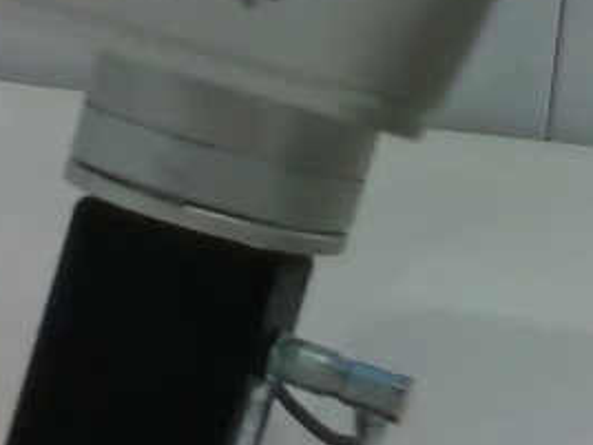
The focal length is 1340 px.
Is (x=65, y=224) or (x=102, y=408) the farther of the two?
(x=65, y=224)

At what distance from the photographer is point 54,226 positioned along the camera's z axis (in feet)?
2.151

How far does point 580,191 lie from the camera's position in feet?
2.502

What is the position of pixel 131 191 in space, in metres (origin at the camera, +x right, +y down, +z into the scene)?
(-0.027, -0.005, 0.223)

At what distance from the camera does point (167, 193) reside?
8.71 inches

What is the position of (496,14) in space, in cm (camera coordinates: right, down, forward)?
(12.7, -13.2, 84.6)

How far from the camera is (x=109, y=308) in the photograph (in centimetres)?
23.0

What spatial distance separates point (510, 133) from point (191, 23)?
0.688 metres

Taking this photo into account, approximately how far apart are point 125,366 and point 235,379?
0.019 meters

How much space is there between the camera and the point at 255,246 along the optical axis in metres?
0.223

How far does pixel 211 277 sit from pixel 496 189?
0.548 metres

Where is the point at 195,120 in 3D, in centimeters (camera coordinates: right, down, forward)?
(-1.6, -1.6, 21.8)

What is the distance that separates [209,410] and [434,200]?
0.515 metres

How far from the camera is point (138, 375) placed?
23.1 cm

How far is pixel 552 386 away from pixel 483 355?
0.034 m

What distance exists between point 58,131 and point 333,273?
258 mm

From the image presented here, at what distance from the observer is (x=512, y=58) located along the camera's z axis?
33.61 inches

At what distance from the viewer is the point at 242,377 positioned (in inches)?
8.95

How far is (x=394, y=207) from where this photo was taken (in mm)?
718
